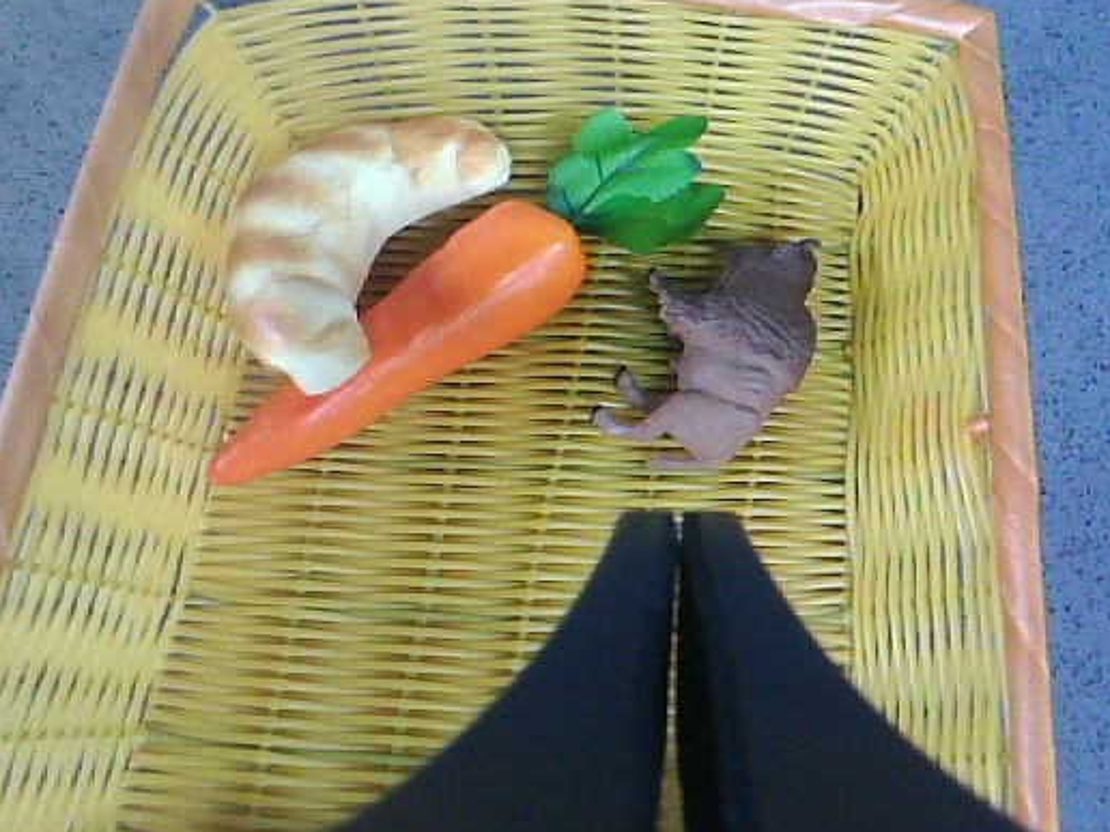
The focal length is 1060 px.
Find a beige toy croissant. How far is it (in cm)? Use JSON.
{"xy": [319, 216], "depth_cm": 34.0}
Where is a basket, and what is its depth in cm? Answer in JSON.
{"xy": [233, 658], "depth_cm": 33.5}
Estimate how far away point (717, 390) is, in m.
0.35
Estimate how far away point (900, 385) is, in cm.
35.8
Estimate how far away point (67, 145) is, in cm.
40.8
